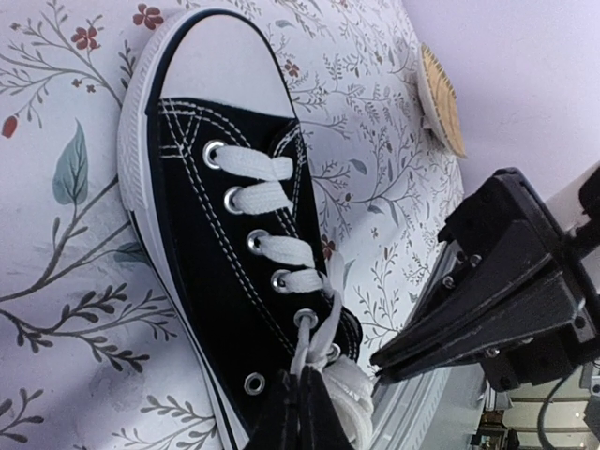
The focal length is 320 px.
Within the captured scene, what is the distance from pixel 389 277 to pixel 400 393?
0.393ft

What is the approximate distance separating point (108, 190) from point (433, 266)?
0.36 m

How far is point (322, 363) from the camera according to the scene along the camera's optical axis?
9.9cm

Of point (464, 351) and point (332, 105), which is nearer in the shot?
point (464, 351)

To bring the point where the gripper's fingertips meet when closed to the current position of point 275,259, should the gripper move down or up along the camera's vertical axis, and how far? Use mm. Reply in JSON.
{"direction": "up", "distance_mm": 38}

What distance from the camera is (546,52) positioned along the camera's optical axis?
0.41 m

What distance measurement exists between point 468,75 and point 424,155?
0.28m

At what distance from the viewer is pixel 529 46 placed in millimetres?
423

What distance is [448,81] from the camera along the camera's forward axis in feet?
1.56

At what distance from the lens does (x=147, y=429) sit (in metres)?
0.10

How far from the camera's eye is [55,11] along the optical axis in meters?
0.09

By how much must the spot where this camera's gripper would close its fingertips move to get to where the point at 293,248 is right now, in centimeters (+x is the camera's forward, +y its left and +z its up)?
(1.9, 0.2, 4.2)

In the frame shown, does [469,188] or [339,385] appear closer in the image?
[339,385]

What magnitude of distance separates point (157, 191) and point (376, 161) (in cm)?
21.8

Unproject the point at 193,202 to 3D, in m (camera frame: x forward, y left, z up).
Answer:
(0.099, 0.033, 0.006)

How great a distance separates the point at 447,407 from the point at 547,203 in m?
0.41

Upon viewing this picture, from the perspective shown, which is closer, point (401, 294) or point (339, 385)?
point (339, 385)

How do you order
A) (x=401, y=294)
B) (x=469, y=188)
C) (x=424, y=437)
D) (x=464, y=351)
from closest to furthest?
(x=464, y=351) → (x=401, y=294) → (x=424, y=437) → (x=469, y=188)

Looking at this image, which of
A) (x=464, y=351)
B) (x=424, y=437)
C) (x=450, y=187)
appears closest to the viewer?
(x=464, y=351)

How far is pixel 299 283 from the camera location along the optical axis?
0.11m

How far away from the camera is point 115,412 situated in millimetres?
93

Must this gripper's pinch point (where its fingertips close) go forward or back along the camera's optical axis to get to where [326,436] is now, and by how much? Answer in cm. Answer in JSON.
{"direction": "back", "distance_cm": 3.4}

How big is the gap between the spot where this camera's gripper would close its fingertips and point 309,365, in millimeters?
7

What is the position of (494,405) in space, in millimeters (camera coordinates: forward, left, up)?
(617, -503, -472)

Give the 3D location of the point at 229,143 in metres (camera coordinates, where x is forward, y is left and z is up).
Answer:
(0.104, 0.023, 0.026)

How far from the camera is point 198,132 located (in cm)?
9.7

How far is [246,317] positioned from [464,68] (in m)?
0.62
